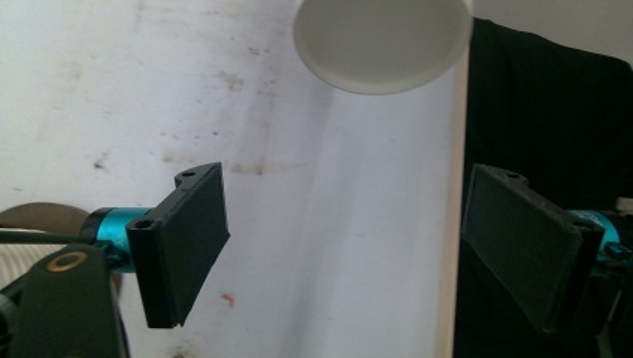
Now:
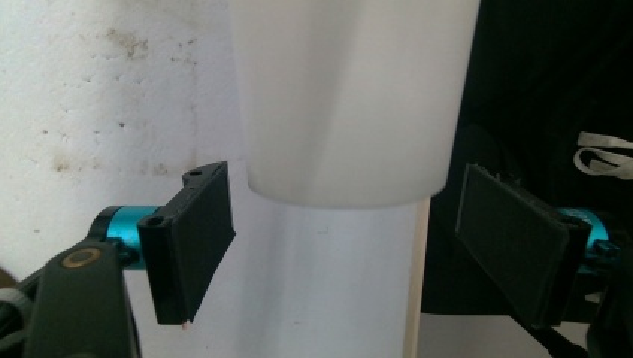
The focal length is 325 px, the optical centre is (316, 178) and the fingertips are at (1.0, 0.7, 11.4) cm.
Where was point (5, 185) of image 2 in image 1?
[129, 169]
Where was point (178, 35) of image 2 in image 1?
[265, 77]
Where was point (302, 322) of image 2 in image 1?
[335, 319]
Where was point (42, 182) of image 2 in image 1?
[152, 169]
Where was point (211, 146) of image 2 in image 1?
[276, 154]
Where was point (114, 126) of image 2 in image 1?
[209, 133]
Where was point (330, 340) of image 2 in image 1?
[361, 343]
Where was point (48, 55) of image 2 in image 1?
[178, 85]
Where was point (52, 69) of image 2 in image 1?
[179, 94]
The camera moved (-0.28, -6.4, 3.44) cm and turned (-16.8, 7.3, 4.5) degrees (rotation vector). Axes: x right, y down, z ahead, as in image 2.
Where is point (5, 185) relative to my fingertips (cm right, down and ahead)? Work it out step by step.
In image 1: (129, 169)
Lens distortion: small
Without the rotation = (129, 169) rotated by (16.8, -7.3, -4.5) degrees = (54, 84)
Parallax in y = 84 - 185 = -101 px
Pixels from centre = 84 - 178 = -94 px
Depth = (focal length * move down - pixels from centre * move ahead) / parallax = (325 * (-6.4) - (-94) * 3.44) / (-101) = (-2080 - (-323.36)) / (-101) = -1756.64 / (-101) = 17.4 cm
Right of the camera ~ -16.8 cm
Down from the camera ~ 0.4 cm
Offset = (right, down, depth) - fingertips = (-16.8, 0.4, 17.4) - (1.0, 0.7, 11.4) = (-17.8, -0.3, 6.0) cm
Would the fingertips close on that exact spot? no
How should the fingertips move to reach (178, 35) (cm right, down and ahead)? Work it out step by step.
In image 1: (265, 77)
Lens distortion: small
Without the rotation = (265, 77) rotated by (16.8, -7.3, -4.5) degrees = (196, -40)
Parallax in y = -40 - 35 = -75 px
Pixels from centre = -40 - 178 = -218 px
Depth = (focal length * move down - pixels from centre * move ahead) / parallax = (325 * (-6.4) - (-218) * 3.44) / (-75) = (-2080 - (-749.92)) / (-75) = -1330.08 / (-75) = 17.7 cm
Right of the camera = (x - centre x) * depth / focal length = (178 - 316) * 17.7 / 325 = -7.5 cm
Down from the camera = (y - centre y) * depth / focal length = (35 - 178) * 17.7 / 325 = -7.8 cm
Offset = (right, down, depth) - fingertips = (-7.5, -7.8, 17.7) - (1.0, 0.7, 11.4) = (-8.5, -8.5, 6.3) cm
Would the fingertips close on that exact spot? no
